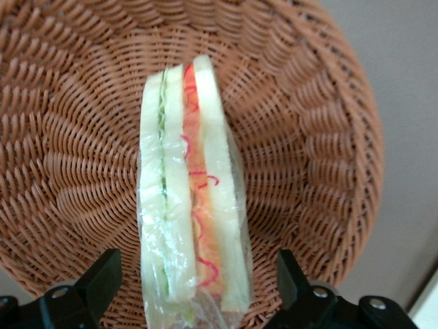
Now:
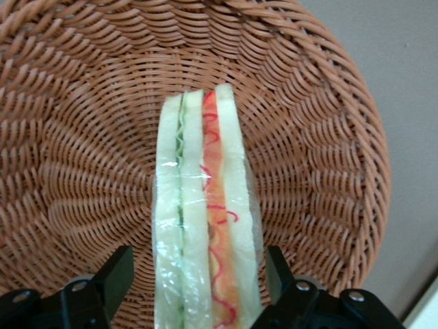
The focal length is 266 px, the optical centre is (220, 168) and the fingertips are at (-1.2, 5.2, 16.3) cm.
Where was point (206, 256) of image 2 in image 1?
[189, 220]
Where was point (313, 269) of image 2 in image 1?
[314, 239]
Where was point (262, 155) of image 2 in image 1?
[251, 126]
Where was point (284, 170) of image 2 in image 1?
[276, 140]
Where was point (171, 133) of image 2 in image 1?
[153, 109]
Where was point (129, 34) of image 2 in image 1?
[108, 18]
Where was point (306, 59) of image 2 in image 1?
[279, 18]
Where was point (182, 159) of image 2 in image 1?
[164, 131]
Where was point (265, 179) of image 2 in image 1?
[257, 151]
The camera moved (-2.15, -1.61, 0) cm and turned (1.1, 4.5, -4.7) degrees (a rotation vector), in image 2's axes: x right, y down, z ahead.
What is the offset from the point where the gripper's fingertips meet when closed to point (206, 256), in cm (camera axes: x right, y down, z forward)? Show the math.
Same point in image 1: (189, 220)
Lens distortion: small
With the camera's turn undone = (189, 220) rotated by (-1.1, -4.5, 4.7) degrees = (163, 222)
Parallax in x = 163 - 206 = -43 px
Pixels from centre = 163 - 220 = -57 px
Depth = (focal length * move right - pixels from centre * move ahead) / parallax = (266 * (-2.15) - (-57) * 0) / (-43) = (-571.9 - 0) / (-43) = -571.9 / (-43) = 13.3 cm
Right of the camera = (x - centre x) * depth / focal length = (206 - 220) * 13.3 / 266 = -0.7 cm
Down from the camera = (y - centre y) * depth / focal length = (256 - 168) * 13.3 / 266 = 4.4 cm
From the fingertips = (right, down, depth) - fingertips = (-0.7, 4.4, 13.3) - (-1.2, 5.2, 16.3) = (0.5, -0.8, -3.0) cm
Between the fingers? maybe
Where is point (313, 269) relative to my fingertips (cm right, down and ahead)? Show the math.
Same point in image 1: (314, 239)
Lens distortion: small
With the camera's turn undone = (314, 239) rotated by (-1.1, -4.5, 4.7) degrees = (285, 249)
Parallax in x = 285 - 313 = -28 px
Pixels from centre = 285 - 220 = 65 px
Depth = (focal length * move right - pixels from centre * move ahead) / parallax = (266 * (-2.15) - 65 * 0) / (-28) = (-571.9 - 0) / (-28) = -571.9 / (-28) = 20.4 cm
Right of the camera = (x - centre x) * depth / focal length = (313 - 220) * 20.4 / 266 = 7.1 cm
Down from the camera = (y - centre y) * depth / focal length = (269 - 168) * 20.4 / 266 = 7.7 cm
From the fingertips = (right, down, depth) - fingertips = (7.1, 7.7, 20.4) - (-1.2, 5.2, 16.3) = (8.3, 2.5, 4.1) cm
Between the fingers? no
